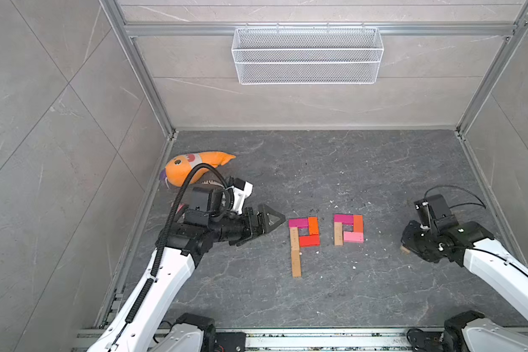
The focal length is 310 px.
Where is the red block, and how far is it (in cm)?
(312, 239), 93.4 cm
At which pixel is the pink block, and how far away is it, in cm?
(349, 237), 92.8 cm
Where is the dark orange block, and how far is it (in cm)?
(358, 222), 96.5 cm
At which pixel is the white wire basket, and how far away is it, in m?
(289, 61), 0.952 m
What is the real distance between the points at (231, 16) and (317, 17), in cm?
25.8
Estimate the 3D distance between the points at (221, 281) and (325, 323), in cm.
30.4
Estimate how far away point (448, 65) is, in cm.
105.8
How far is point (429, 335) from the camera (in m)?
0.765
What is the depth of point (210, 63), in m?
1.040
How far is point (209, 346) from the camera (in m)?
0.667
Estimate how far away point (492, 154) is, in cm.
111.9
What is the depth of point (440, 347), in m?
0.741
